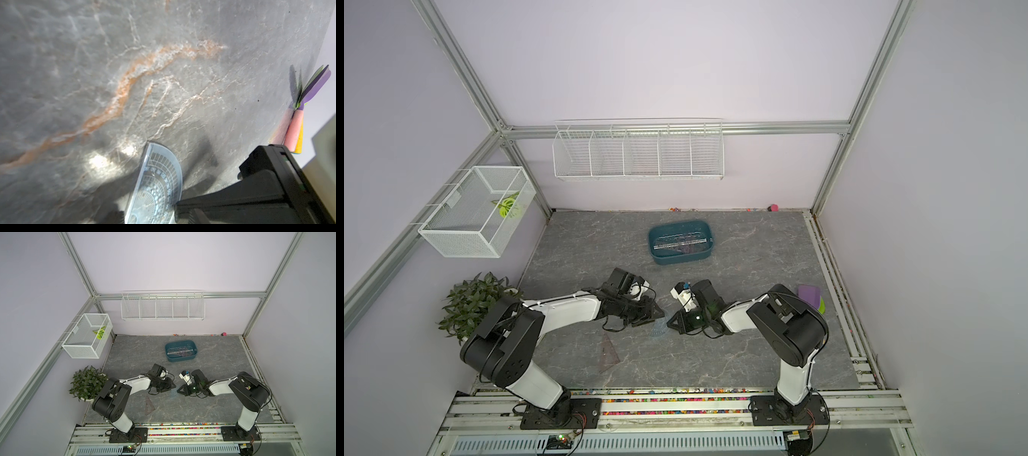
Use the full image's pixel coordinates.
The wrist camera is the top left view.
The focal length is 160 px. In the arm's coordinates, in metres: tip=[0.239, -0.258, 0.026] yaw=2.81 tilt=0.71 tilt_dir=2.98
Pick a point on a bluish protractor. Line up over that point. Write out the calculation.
Bluish protractor: at (152, 205)
Going straight down, the gripper lands at: (138, 203)
Gap right in the picture ≈ 0.012 m
Gap up in the picture ≈ -0.010 m
Picture right, in the arm's axes = (cos(yaw), sin(yaw)) = (cos(2.81), sin(2.81)) = (-0.946, 0.326)
Picture up, in the arm's axes = (-sin(yaw), cos(yaw)) = (-0.326, -0.946)
Move = gap right × picture right + gap up × picture up = 0.012 × (-0.946, 0.326) + (-0.010) × (-0.326, -0.946) = (-0.008, 0.013) m
New position = tip + move = (0.239, -0.258) + (-0.008, 0.013) = (0.231, -0.245) m
Length of the move = √((-0.008)² + 0.013²) = 0.015 m
Lined up before the move (within 0.02 m)? 0.015 < 0.02, so yes
